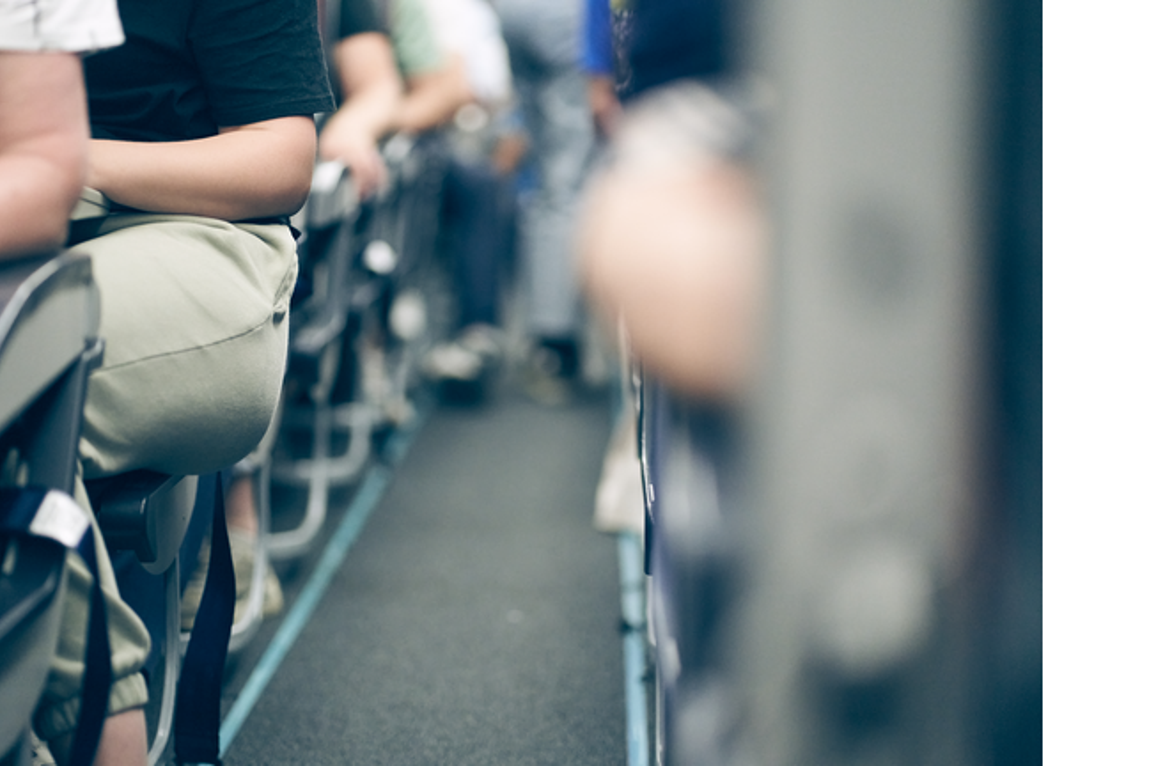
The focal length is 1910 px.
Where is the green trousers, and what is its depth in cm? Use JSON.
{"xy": [171, 392], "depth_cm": 177.1}
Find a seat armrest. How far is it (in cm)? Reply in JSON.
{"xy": [11, 334], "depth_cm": 148.9}
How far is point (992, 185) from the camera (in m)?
1.371
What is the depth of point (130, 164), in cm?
191.8
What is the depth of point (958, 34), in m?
1.362
